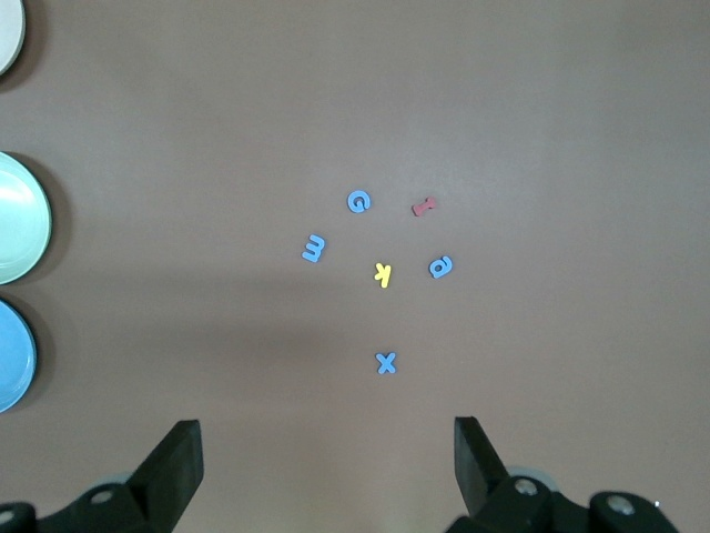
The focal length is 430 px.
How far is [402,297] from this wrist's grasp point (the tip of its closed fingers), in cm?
48.5

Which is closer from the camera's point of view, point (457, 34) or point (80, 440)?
point (457, 34)

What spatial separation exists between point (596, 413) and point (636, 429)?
68 mm

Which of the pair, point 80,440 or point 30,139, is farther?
point 80,440

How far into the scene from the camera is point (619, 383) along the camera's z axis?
2.135 feet

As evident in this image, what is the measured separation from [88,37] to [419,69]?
475mm

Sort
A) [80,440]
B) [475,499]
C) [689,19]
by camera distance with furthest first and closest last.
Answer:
[80,440], [689,19], [475,499]

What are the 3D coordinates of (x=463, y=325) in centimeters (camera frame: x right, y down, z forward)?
(15.8, 8.7, 64.6)

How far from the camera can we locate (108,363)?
0.666 meters

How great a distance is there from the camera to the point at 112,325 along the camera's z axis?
65.8 centimetres

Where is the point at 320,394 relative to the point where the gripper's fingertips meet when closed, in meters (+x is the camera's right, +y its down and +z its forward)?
(-0.048, 0.136, 0.500)

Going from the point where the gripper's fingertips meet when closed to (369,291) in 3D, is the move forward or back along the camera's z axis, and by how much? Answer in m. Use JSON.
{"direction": "forward", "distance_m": 0.479}

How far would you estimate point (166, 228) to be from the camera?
25.12 inches

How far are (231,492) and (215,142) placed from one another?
54.7cm

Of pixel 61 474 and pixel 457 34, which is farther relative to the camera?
pixel 61 474

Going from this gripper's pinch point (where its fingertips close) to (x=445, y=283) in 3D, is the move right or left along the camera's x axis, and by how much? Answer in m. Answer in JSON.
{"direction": "right", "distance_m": 0.141}

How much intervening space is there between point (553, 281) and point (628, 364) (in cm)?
17.6

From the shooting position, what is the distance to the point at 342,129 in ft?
2.019

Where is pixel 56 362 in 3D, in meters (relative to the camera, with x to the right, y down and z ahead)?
(-0.474, 0.148, 0.667)

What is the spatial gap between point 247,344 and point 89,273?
265 mm

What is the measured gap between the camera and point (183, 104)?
0.616m

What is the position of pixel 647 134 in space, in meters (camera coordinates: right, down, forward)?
(0.413, -0.190, 0.607)

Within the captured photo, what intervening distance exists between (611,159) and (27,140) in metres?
0.853

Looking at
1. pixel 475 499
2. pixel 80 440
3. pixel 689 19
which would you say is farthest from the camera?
pixel 80 440

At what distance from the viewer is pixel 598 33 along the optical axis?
0.592m

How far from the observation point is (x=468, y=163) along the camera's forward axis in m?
0.617

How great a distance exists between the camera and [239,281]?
0.645m
